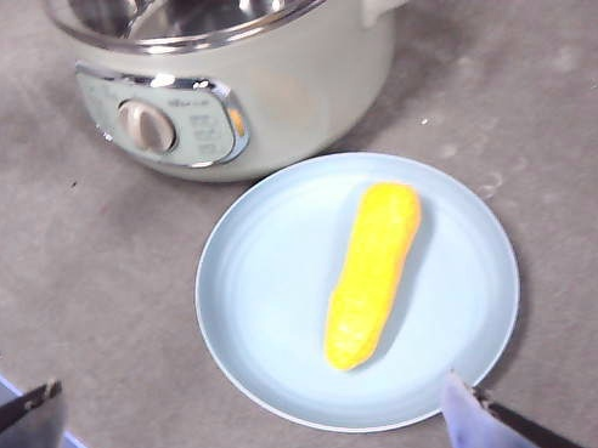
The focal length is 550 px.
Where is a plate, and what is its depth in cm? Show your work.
Location: (263, 291)
Edges: (196, 292), (519, 292)
Span in the image = 519 - 196 = 323 px
Actual span: about 20.0 cm
Distance = focal length * actual span / span in the image = 550 * 20.0 / 323 = 34.1 cm
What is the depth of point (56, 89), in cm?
52.4
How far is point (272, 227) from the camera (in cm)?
39.5
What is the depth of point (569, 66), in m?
0.421
